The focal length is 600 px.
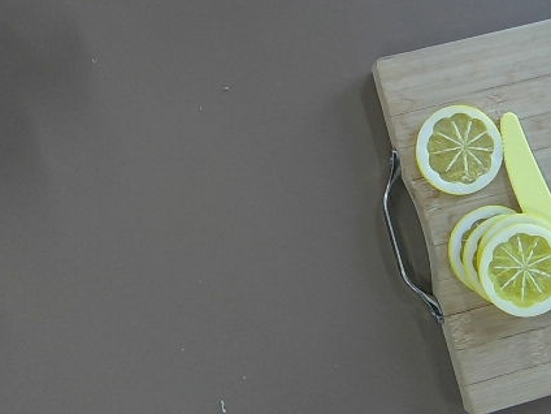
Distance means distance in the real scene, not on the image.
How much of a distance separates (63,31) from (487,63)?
0.29 metres

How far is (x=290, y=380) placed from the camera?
391 mm

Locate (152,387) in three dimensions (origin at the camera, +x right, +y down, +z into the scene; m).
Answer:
(-0.077, 0.113, 0.391)

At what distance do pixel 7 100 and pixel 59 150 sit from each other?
4.8 centimetres

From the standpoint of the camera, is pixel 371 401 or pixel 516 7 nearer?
pixel 371 401

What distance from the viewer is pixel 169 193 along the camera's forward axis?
1.320ft

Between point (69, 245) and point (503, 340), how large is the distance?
0.28 metres

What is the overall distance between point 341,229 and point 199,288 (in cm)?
10.0

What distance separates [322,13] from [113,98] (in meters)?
0.15

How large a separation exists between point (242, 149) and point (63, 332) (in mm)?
163

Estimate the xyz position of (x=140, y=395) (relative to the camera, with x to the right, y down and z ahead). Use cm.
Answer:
(-8.4, 11.8, 39.1)

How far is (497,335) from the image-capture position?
1.246 ft

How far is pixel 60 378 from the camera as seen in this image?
0.39 meters

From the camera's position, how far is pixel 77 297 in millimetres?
396

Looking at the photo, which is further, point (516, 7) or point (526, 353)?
point (516, 7)

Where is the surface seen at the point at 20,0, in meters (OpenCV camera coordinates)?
(-0.173, -0.140, 0.414)

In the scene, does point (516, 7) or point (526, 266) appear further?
point (516, 7)

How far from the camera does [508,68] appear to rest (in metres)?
0.40

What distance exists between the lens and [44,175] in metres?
0.40

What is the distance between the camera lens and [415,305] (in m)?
0.40

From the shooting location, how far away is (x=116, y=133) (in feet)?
1.33
